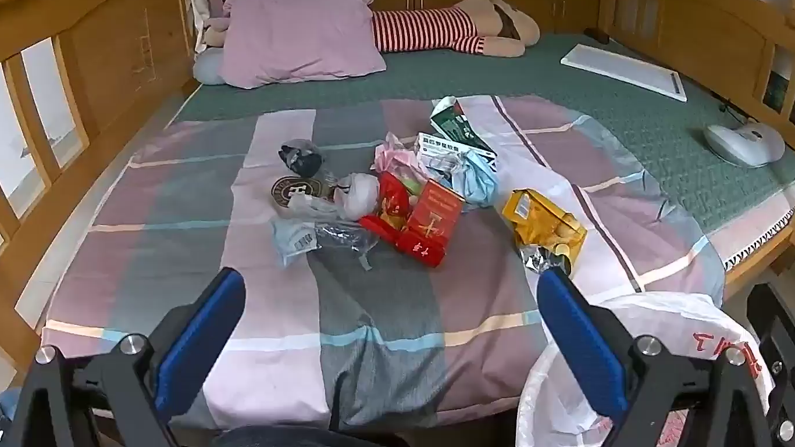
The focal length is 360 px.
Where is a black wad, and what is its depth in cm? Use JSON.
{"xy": [300, 156], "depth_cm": 56.4}
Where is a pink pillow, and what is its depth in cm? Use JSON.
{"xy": [300, 41], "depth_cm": 99.9}
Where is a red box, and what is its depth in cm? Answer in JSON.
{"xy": [432, 220], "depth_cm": 42.7}
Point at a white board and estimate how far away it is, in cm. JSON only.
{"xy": [626, 69], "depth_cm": 112.3}
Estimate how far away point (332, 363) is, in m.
0.306
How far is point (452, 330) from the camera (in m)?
0.341
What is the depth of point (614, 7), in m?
1.499
